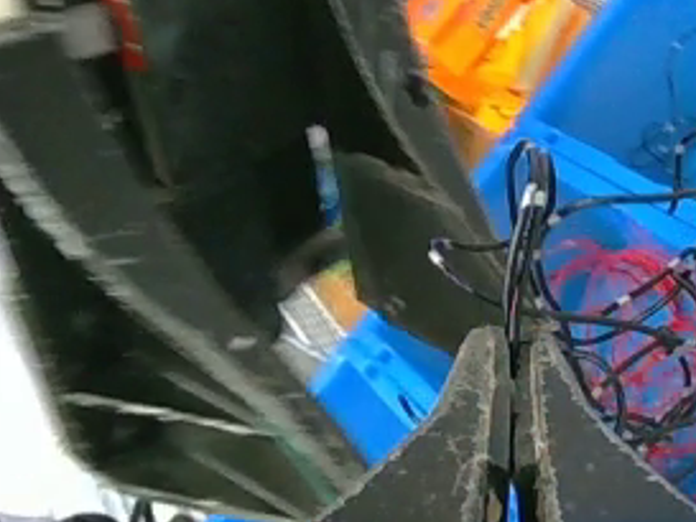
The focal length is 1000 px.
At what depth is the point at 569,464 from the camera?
0.091 m

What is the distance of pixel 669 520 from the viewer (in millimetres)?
77

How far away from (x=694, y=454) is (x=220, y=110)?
37.7 centimetres

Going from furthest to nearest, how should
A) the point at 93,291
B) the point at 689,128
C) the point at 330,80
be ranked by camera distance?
the point at 689,128, the point at 330,80, the point at 93,291

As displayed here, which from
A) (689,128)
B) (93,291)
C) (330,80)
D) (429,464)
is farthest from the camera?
(689,128)

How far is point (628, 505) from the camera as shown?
81 millimetres

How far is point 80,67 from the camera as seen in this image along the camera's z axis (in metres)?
0.190

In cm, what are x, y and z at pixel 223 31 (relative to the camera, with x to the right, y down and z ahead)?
(-2.6, -4.9, 22.0)

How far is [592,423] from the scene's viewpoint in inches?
4.02

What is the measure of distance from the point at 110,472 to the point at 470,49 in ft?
1.493

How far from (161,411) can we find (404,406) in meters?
0.327

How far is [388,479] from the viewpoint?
92mm

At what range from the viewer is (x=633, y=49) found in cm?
57.3

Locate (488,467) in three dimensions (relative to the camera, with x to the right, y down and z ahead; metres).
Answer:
(0.013, 0.019, 0.093)

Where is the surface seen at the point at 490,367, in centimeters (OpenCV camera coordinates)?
(1.8, 1.3, 12.4)

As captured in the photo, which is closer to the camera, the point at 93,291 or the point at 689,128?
the point at 93,291

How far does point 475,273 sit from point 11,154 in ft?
0.318

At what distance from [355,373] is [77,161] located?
15.87 inches

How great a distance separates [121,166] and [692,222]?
0.327 metres

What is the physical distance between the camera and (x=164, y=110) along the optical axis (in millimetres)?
217

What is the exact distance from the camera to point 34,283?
20.3 centimetres

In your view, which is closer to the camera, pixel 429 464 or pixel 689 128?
pixel 429 464
